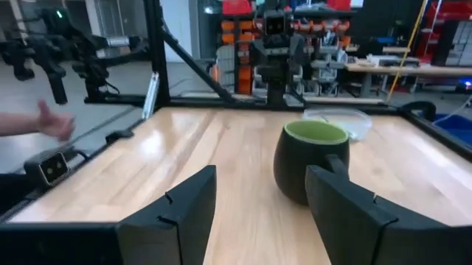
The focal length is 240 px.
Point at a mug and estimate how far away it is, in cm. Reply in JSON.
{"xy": [310, 147], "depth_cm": 29.0}
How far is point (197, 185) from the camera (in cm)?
8.2
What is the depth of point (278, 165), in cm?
33.1
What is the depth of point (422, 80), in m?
4.61
